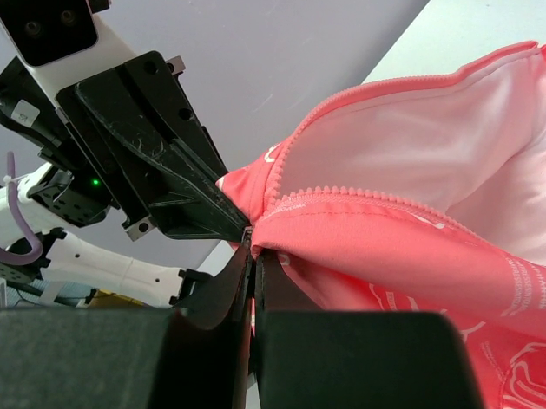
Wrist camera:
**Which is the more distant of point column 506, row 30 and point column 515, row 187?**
point column 506, row 30

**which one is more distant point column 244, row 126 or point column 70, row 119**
point column 244, row 126

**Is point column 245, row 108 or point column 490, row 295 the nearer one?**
point column 490, row 295

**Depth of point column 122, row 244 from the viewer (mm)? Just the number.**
828

